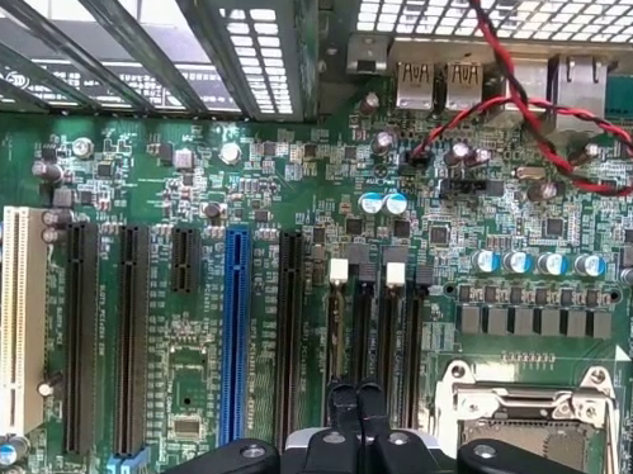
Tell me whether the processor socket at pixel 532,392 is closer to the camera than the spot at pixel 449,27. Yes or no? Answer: No.
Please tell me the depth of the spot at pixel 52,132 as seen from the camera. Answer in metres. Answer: 0.197 m.
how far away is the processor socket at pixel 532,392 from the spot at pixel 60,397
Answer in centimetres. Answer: 18.7 cm.
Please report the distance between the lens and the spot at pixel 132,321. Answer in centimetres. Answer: 18.9 cm.
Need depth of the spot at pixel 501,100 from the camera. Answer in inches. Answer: 5.7 in.
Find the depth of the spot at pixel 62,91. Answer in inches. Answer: 6.7 in.
